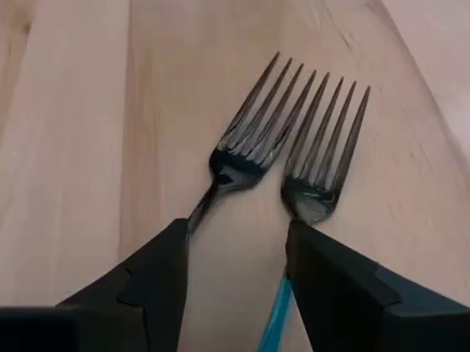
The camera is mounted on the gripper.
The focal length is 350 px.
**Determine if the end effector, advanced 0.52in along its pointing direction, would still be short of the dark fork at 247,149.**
yes

